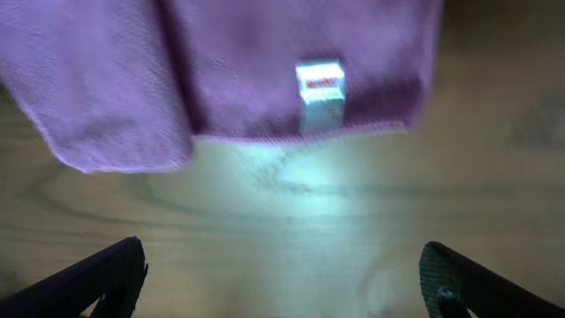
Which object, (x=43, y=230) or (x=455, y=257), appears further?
(x=43, y=230)

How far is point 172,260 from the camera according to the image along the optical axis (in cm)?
23.4

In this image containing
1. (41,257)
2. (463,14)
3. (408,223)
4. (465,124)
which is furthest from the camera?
(41,257)

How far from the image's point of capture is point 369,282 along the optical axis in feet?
0.674

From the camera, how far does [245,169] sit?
0.591 feet

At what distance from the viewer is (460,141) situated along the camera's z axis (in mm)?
148

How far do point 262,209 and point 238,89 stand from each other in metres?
0.082

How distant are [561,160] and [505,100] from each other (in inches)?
1.80

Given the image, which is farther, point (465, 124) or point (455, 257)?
point (465, 124)

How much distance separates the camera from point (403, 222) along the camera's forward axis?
17.7 centimetres

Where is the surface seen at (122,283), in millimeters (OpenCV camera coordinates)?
(-46, 36, 83)

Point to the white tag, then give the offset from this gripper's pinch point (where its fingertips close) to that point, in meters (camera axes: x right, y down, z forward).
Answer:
(320, 88), offset (0.020, -0.069, 0.049)

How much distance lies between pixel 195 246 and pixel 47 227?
0.457ft

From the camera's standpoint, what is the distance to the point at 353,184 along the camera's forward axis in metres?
0.171

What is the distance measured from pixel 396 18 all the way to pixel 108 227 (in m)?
0.248

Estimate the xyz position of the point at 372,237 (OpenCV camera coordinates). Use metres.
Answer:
(0.061, 0.052, 0.186)

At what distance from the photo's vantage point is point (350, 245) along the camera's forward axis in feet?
0.634

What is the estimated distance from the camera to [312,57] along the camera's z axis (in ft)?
0.452
